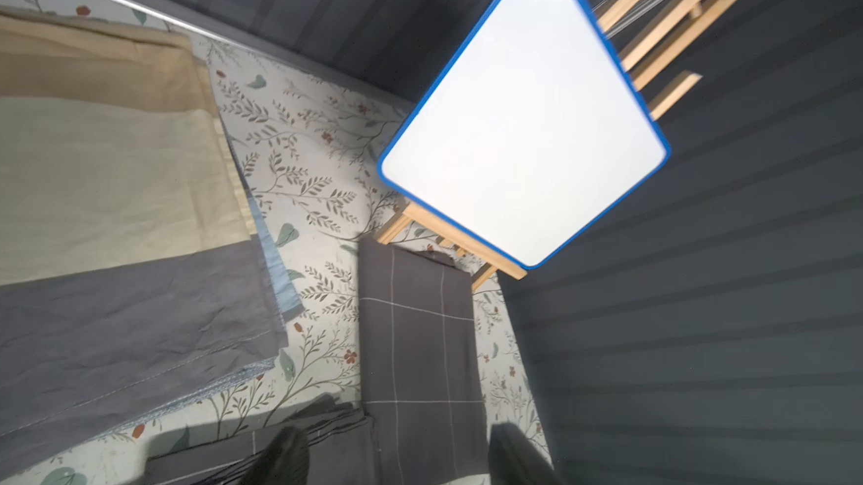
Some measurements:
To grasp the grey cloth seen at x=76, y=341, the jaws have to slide left.
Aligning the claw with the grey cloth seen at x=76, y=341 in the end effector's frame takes 0.19 m left and 0.05 m down.
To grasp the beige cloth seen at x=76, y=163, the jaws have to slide left.
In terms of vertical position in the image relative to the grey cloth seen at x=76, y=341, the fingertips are further down.
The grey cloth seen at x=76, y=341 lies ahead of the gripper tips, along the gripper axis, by 0.09 m.
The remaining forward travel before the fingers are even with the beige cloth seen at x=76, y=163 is 0.16 m.
